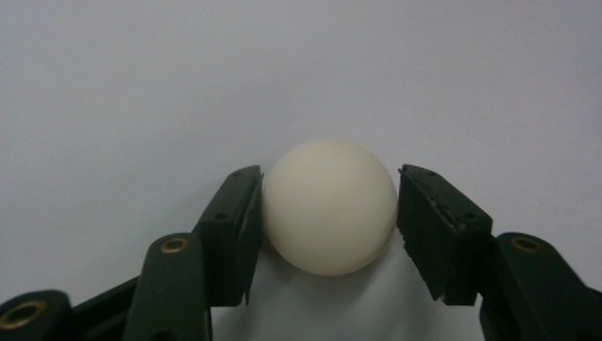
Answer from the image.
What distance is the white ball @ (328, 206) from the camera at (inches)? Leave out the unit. 2.9
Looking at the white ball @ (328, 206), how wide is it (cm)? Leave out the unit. 3.4
